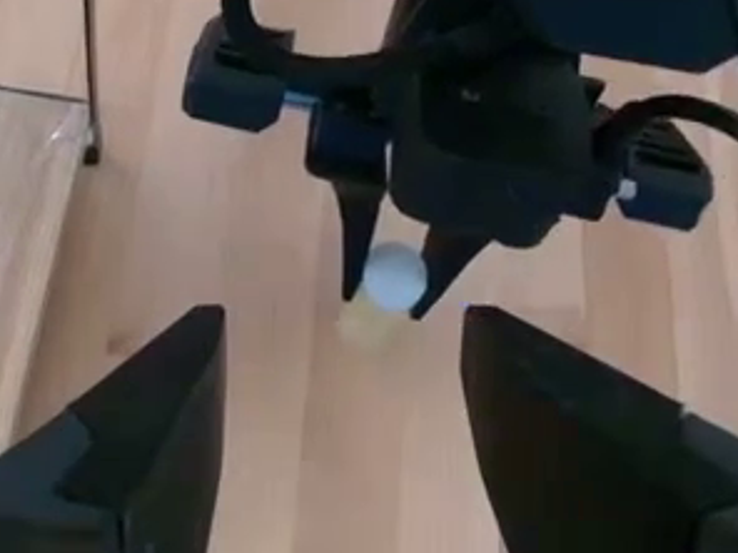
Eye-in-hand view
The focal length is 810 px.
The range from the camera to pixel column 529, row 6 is 0.18 m.
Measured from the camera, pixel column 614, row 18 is 0.18 m away.
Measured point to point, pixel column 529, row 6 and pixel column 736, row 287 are 0.34 m apart.
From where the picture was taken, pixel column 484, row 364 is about 0.10 m away.
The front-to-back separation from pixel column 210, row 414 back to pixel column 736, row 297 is 0.37 m.
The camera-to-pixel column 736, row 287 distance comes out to 0.46 m.
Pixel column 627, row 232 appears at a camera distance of 0.46 m.
